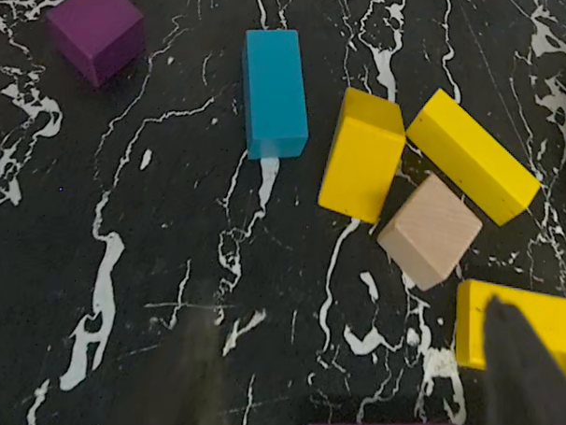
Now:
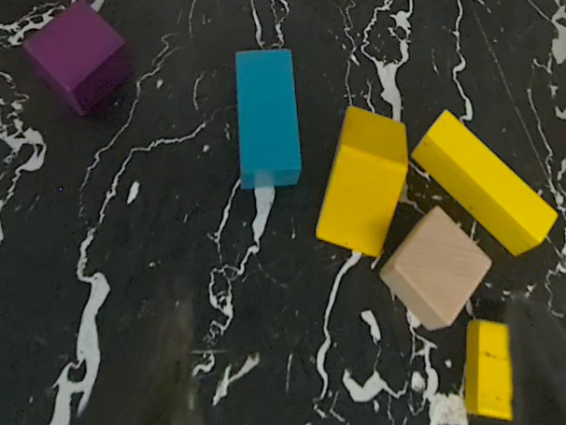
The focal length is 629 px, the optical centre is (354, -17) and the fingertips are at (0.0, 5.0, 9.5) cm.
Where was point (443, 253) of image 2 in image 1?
[439, 214]
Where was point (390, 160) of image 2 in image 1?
[391, 132]
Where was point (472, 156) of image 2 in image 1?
[464, 130]
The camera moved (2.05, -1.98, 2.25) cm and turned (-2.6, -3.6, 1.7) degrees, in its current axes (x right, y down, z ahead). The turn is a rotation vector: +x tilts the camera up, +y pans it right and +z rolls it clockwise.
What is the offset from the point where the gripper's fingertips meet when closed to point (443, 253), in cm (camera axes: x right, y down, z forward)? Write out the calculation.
In image 1: (439, 214)
Lens distortion: small
With the camera's turn undone = (439, 214) rotated by (2.6, 3.6, -1.7) degrees = (484, 181)
Parallax in y = 181 − 253 = -72 px
Pixels from centre = 181 − (-17) = 198 px
Depth = (focal length × move down − pixels from centre × move ahead) / parallax = (629 × (-1.98) − 198 × 2.25) / (-72) = (-1245.42 − 445.5) / (-72) = -1690.92 / (-72) = 23.5 cm
Right of the camera ≈ 3.3 cm
Down from the camera ≈ 9.5 cm
Offset = (right, down, depth) − fingertips = (3.3, 9.5, 23.5) − (0.0, 5.0, 9.5) = (3.3, 4.5, 14.0) cm
Would the fingertips close on that exact spot? no
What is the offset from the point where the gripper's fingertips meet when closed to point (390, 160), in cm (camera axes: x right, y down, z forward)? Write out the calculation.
In image 1: (391, 132)
Lens distortion: small
With the camera's turn undone = (391, 132) rotated by (2.6, 3.6, -1.7) degrees = (434, 101)
Parallax in y = 101 − 160 = -59 px
Pixels from centre = 101 − (-17) = 118 px
Depth = (focal length × move down − pixels from centre × move ahead) / parallax = (629 × (-1.98) − 118 × 2.25) / (-59) = (-1245.42 − 265.5) / (-59) = -1510.92 / (-59) = 25.6 cm
Right of the camera ≈ 1.5 cm
Down from the camera ≈ 6.7 cm
Offset = (right, down, depth) − fingertips = (1.5, 6.7, 25.6) − (0.0, 5.0, 9.5) = (1.5, 1.7, 16.1) cm
Would the fingertips close on that exact spot? no
